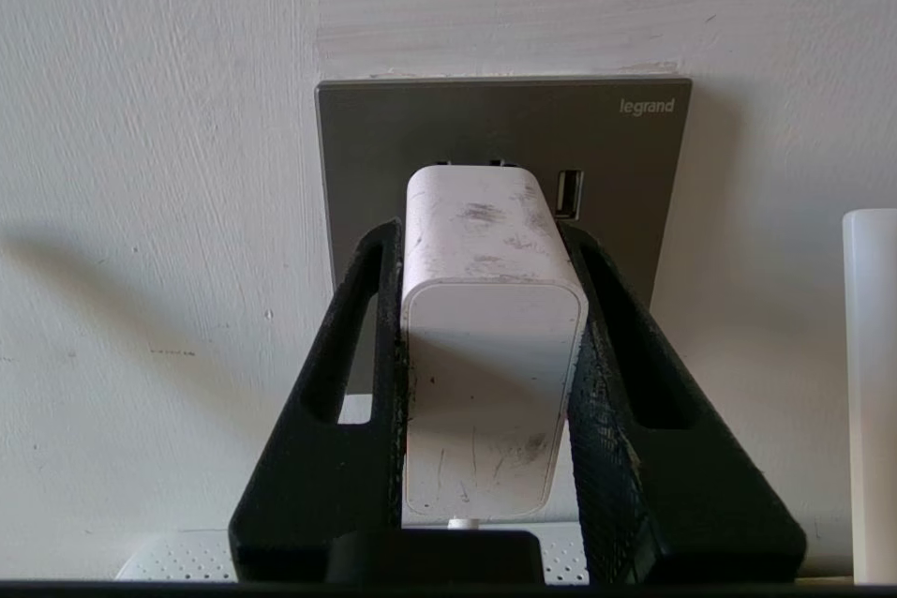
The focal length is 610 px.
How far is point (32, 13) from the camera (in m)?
0.14
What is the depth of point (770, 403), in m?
0.20
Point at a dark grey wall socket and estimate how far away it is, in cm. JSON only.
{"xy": [589, 130], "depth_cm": 15.3}
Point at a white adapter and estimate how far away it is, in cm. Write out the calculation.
Position in the image: (493, 310)
Opposite edges: (406, 340), (578, 345)
Size in pixels = √((578 − 406)² + (345 − 340)²) = 172 px
Actual size ≈ 2.8 cm
Depth = focal length × actual size ÷ size in pixels = 610 × 2.8 ÷ 172 = 9.9 cm
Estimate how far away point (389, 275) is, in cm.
11.3
